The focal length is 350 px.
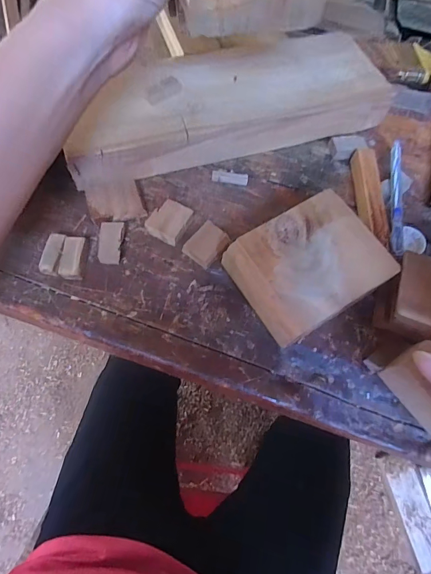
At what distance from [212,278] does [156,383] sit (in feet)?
1.29

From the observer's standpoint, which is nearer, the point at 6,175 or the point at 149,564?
the point at 6,175

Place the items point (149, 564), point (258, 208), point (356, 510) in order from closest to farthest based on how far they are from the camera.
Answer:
point (258, 208)
point (149, 564)
point (356, 510)

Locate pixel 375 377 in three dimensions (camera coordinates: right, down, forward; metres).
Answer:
(0.121, 0.069, 0.268)

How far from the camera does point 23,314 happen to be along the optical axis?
26.4 centimetres

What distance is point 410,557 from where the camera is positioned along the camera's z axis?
3.300 feet

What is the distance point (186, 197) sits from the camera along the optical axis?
321mm

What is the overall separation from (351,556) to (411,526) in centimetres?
20.1

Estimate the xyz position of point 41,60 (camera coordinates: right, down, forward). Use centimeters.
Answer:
(-9.6, -12.4, 19.8)

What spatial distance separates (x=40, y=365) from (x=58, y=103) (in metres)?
1.08

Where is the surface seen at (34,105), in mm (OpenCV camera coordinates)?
(-100, -101, 198)

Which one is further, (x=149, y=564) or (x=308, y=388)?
(x=149, y=564)

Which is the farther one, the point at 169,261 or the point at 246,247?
the point at 169,261

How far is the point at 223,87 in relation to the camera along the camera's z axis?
0.33m

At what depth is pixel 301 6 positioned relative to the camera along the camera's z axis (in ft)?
0.84

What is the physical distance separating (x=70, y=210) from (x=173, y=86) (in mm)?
145

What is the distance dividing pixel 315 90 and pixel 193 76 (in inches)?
4.60

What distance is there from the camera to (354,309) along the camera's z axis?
0.29 m

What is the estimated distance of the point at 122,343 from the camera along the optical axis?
10.20 inches

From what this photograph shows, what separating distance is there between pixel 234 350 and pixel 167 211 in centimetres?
12.8

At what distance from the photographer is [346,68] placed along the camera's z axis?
36.3 cm

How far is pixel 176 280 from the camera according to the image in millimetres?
284

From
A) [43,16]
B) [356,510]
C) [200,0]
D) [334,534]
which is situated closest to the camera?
[43,16]
